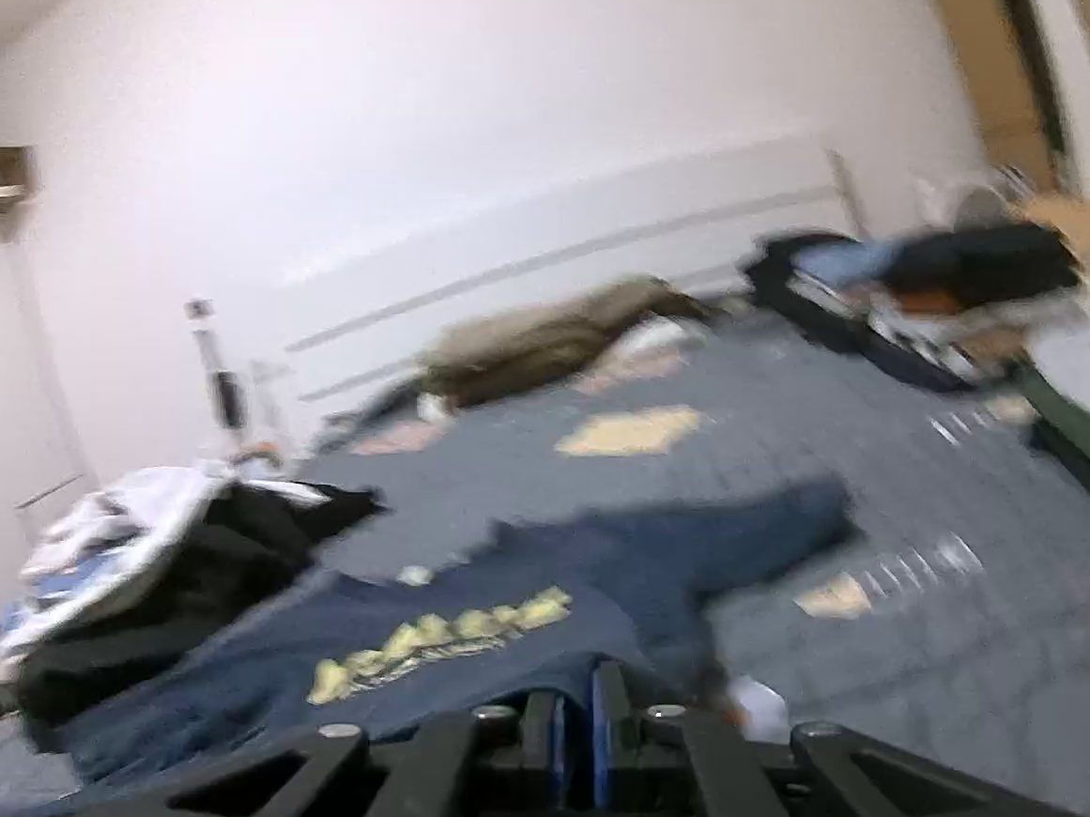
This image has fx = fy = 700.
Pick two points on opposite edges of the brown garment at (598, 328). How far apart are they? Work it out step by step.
True size ≈ 72.2 cm
Edge pixels: (426, 376), (698, 302)
Size in pixels = √((698 - 426)² + (376 - 302)²) = 282 px
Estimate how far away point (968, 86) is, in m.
1.512
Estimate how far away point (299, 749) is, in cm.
7.8
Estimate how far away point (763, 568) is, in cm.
51.8
